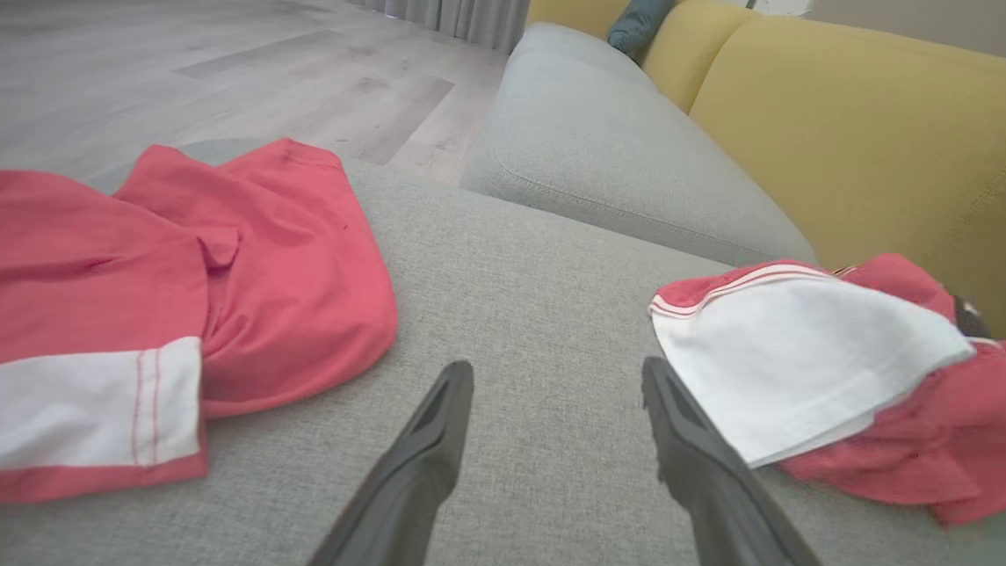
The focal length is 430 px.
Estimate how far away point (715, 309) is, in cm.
25.0
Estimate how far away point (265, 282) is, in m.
0.193
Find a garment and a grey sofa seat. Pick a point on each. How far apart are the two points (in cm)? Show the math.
Garment: pixel (799, 350), depth ≈ 21.7 cm
Grey sofa seat: pixel (592, 152), depth ≈ 61.4 cm
Difference in the image plane ≈ 27.8 cm
Depth difference = 61.4 - 21.7 = 39.7 cm
Distance = sqrt(difference in the image plane^2 + depth difference^2) = sqrt(27.8^2 + 39.7^2) = 48.5 cm
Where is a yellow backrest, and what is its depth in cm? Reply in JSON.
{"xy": [928, 150], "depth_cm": 58.0}
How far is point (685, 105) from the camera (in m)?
1.501
